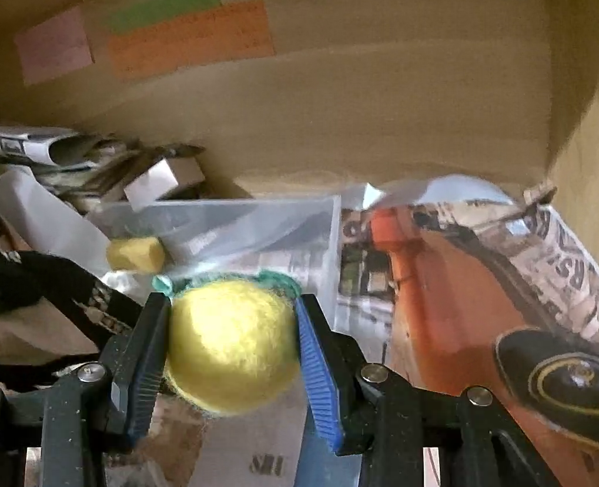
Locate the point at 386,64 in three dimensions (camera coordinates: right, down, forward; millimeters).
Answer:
(97, -179, 336)

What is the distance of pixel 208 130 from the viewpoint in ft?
1.346

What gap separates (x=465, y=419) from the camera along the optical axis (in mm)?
70

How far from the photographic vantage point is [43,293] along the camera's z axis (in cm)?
13.1

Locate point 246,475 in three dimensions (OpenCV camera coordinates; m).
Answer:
(-0.025, 0.144, 0.191)

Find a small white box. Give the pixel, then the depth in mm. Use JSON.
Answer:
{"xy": [157, 180], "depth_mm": 376}

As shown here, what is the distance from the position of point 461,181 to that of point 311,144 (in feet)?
0.597

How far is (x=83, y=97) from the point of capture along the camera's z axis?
1.317 feet

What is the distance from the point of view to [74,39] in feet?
1.150

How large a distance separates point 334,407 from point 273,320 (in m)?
0.041

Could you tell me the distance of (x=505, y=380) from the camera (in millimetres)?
225

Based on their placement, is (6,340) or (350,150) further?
(350,150)

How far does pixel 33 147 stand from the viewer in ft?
1.005

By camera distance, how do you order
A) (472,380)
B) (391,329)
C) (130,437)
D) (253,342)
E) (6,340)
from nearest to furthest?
(130,437), (253,342), (6,340), (472,380), (391,329)

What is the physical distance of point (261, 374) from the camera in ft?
0.346

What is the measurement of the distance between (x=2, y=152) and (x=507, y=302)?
56.0 cm

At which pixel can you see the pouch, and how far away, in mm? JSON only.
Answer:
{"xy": [46, 297], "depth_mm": 132}

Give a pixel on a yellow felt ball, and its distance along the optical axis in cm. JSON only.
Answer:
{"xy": [231, 344], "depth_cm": 10.4}

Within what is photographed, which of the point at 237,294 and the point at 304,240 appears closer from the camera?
the point at 237,294

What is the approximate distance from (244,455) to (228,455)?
0.011 m
